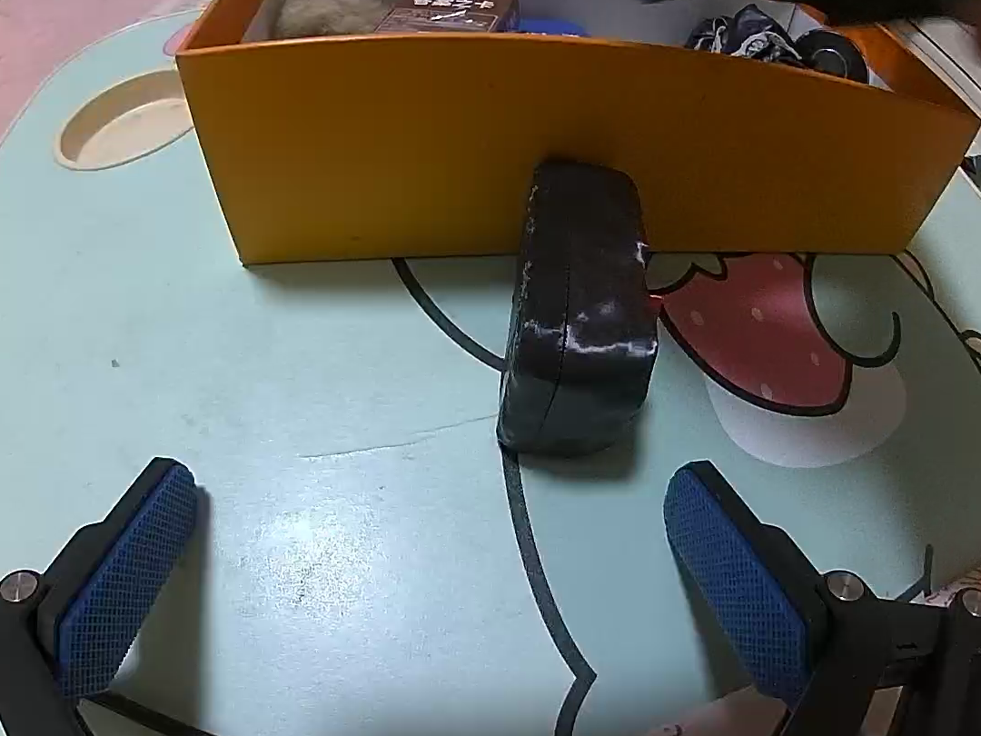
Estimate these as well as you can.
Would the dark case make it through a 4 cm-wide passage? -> Yes
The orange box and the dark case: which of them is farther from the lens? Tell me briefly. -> the orange box
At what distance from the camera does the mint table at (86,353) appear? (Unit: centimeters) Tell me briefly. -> That's 13.3 cm.
